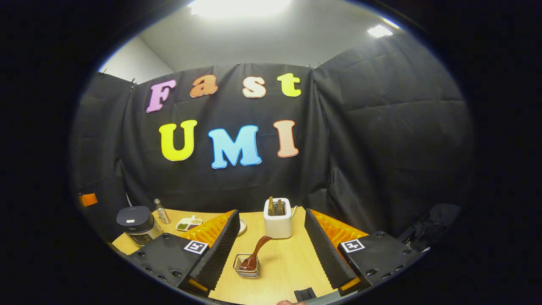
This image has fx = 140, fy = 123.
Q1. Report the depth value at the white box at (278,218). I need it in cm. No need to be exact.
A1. It's about 52 cm away.

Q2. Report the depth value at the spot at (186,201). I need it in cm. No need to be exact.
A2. Looks like 85 cm.

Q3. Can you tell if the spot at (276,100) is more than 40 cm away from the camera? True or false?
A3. true

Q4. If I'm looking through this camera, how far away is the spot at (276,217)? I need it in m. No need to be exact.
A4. Its depth is about 0.52 m.

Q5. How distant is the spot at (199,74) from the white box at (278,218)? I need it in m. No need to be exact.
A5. The distance is about 1.32 m.

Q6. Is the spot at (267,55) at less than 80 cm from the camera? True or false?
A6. false

